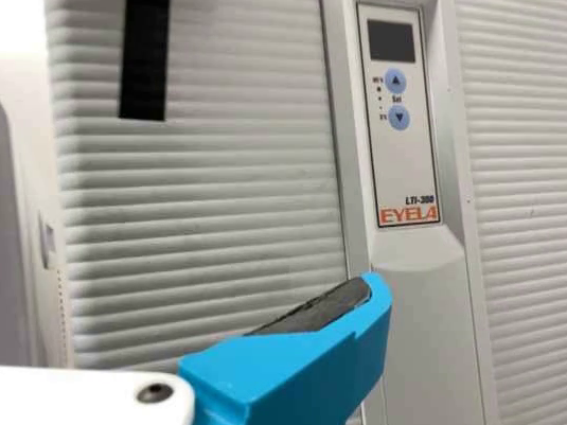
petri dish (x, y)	petri dish not visible
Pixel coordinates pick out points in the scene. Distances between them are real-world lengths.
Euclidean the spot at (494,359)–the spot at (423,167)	0.079 meters
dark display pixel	(393,40)
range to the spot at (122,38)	0.156 meters
